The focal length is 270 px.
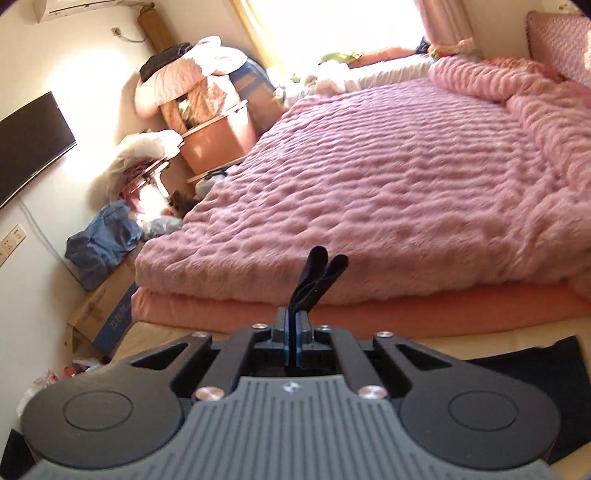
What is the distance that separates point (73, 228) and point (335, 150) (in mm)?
1432

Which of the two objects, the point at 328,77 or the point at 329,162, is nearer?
the point at 329,162

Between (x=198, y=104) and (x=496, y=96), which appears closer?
(x=496, y=96)

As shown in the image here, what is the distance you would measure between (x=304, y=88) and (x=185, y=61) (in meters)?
0.904

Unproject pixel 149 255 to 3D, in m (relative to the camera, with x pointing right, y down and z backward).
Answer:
(-0.410, 0.020, -0.696)

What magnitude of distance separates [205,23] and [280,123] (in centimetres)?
120.6

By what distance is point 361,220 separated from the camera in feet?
1.772

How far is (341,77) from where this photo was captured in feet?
5.490

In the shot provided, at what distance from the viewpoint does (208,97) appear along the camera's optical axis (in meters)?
1.529

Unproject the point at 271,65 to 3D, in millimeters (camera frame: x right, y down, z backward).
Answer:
(-187, -1423, -1787)

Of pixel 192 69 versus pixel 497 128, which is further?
pixel 192 69

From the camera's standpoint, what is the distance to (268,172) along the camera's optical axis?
3.243ft

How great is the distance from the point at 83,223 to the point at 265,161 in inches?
44.01

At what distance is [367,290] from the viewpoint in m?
0.460

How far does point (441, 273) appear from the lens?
400 mm

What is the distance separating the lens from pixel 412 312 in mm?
432

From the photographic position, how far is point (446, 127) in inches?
31.10

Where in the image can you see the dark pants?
[318, 275]
